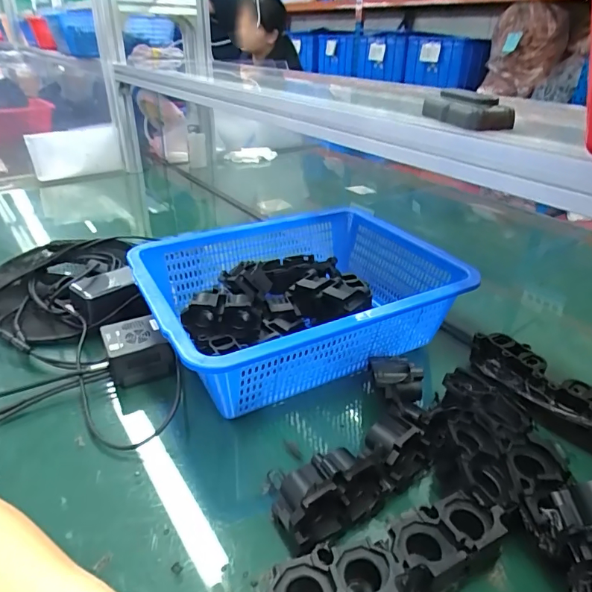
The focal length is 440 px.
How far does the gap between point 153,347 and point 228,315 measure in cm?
10.1

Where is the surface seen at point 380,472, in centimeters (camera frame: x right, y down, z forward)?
(7.9, 16.5, 41.7)

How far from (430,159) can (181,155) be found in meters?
1.406

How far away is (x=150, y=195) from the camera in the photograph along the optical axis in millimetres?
2072

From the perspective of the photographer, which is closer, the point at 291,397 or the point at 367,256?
the point at 291,397

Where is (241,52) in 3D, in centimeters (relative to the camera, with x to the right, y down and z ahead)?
(-23.6, -106.2, 193.8)

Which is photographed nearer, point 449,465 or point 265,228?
point 449,465

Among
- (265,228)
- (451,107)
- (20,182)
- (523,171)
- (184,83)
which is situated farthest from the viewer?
(20,182)

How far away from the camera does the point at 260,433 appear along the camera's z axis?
52.4cm

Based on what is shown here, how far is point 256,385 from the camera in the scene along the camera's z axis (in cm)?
48.4

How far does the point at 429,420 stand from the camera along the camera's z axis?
454 mm

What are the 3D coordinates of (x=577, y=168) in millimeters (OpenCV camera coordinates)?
(222, -100, 350)

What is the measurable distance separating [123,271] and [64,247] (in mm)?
179

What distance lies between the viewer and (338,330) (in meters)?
0.470

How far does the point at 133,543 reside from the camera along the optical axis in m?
0.393

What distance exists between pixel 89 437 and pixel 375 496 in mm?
312

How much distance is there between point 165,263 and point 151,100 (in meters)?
1.489

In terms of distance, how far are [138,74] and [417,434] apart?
1.164m

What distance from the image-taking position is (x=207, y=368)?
408 millimetres

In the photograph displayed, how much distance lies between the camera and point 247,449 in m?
0.527

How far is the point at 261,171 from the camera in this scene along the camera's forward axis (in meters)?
1.734

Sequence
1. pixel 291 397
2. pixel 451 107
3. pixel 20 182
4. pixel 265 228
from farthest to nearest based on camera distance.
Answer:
pixel 20 182
pixel 265 228
pixel 291 397
pixel 451 107

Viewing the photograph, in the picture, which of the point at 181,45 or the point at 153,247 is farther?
the point at 181,45
